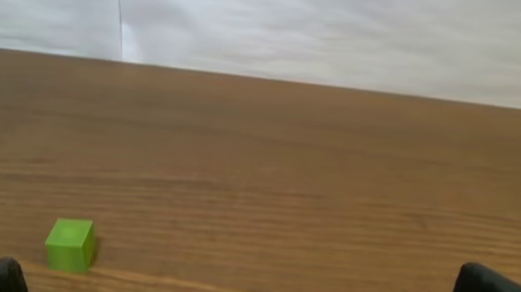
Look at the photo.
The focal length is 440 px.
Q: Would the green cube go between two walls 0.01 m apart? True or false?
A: False.
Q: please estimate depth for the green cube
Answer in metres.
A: 0.306 m.
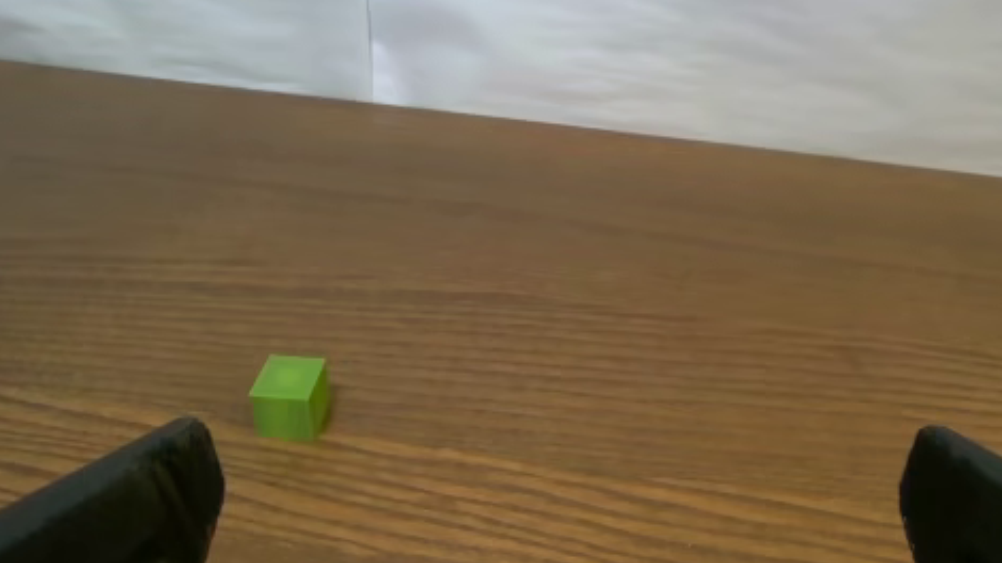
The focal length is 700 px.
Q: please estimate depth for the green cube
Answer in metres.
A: 0.307 m.
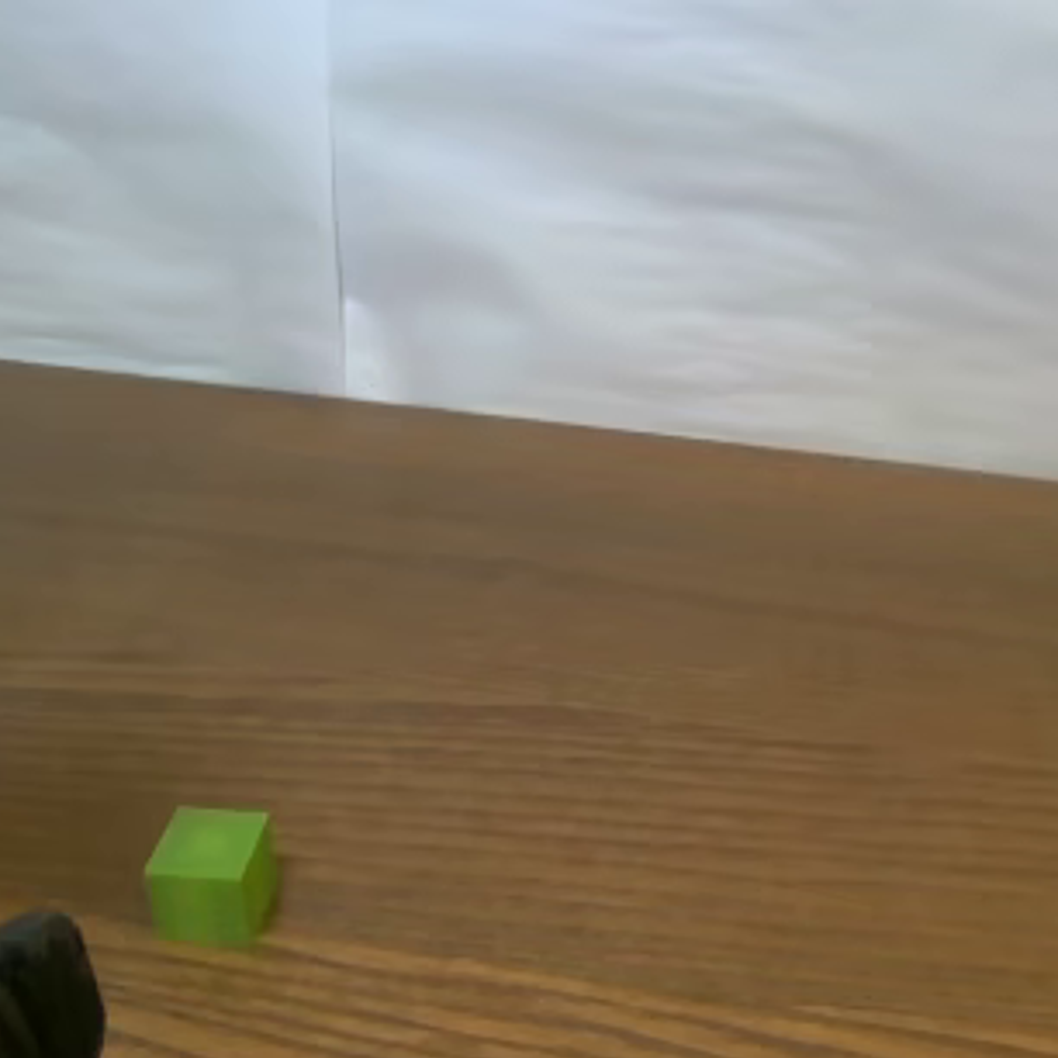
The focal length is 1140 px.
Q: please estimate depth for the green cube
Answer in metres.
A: 0.305 m.
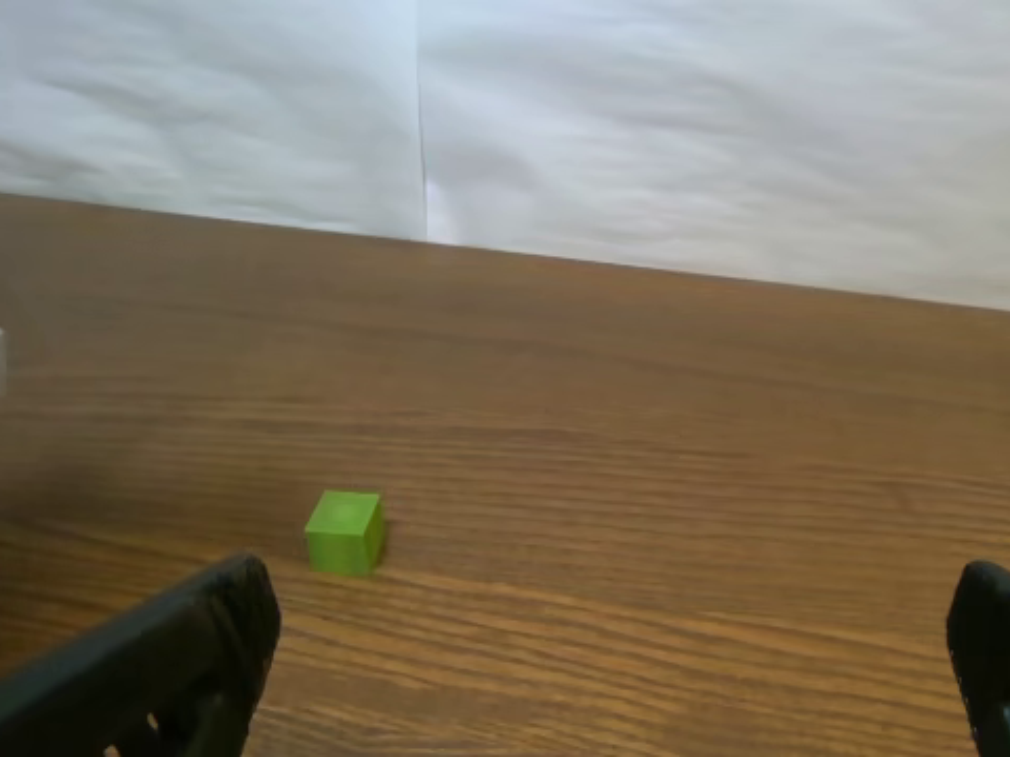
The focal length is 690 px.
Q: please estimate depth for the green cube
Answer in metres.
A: 0.305 m.
